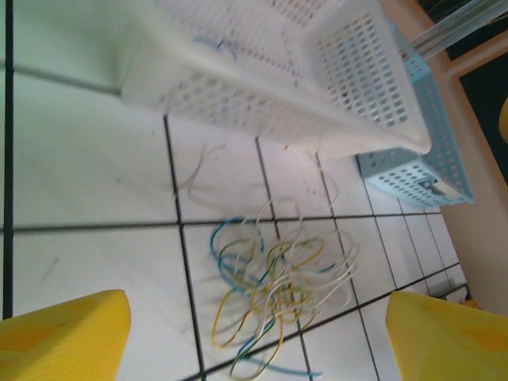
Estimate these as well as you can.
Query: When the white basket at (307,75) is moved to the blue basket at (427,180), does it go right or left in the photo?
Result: right
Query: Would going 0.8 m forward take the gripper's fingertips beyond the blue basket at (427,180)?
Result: Yes
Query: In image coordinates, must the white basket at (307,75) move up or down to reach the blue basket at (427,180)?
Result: down
